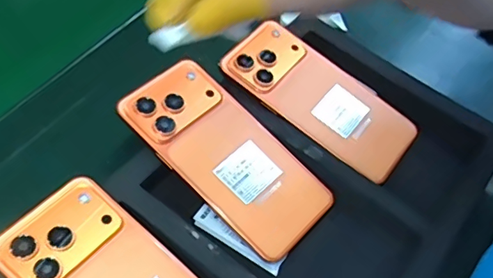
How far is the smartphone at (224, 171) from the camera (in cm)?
35.9
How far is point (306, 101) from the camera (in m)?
0.396
